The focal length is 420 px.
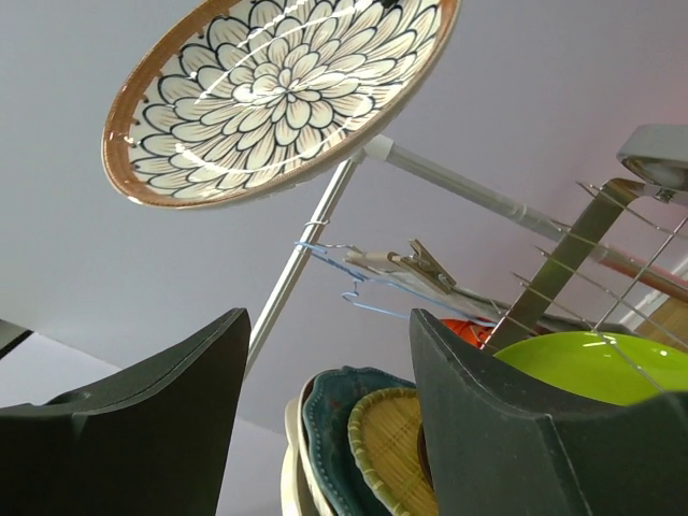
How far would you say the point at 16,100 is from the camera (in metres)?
0.629

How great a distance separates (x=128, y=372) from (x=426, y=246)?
638 millimetres

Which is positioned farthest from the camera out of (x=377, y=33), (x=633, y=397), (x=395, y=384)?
(x=395, y=384)

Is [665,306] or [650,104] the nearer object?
[650,104]

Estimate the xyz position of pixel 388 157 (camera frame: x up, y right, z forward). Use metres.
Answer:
(0.109, 0.043, 0.435)

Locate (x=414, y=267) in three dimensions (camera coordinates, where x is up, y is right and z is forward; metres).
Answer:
(-0.003, 0.056, 0.352)

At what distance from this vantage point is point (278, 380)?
84.2cm

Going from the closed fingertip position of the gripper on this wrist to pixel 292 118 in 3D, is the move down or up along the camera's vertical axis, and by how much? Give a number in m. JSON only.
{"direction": "up", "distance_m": 0.098}

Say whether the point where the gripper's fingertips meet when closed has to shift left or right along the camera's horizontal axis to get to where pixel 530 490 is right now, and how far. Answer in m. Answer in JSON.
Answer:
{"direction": "right", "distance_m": 0.032}

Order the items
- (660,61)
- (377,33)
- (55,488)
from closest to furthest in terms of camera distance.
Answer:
(55,488), (377,33), (660,61)

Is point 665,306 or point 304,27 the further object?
point 665,306

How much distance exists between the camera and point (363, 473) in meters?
0.233

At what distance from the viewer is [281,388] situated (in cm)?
85.1

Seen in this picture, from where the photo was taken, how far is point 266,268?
0.739 metres

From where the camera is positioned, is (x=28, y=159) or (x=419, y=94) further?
(x=28, y=159)

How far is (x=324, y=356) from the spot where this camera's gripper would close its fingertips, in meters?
0.684

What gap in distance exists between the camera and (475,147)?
0.627m

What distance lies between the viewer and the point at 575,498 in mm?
49

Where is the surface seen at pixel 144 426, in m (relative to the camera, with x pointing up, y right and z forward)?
(-0.028, -0.035, 0.072)

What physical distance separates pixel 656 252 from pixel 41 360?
1.087m

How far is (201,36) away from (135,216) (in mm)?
505

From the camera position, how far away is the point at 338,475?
8.91 inches

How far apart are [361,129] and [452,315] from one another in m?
0.471

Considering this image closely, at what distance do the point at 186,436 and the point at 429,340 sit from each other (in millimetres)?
65

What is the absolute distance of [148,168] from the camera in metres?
0.223

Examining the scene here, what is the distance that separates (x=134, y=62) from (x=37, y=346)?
1.856 ft

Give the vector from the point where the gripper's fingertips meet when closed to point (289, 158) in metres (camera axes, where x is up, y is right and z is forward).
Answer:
(0.071, -0.022, 0.060)
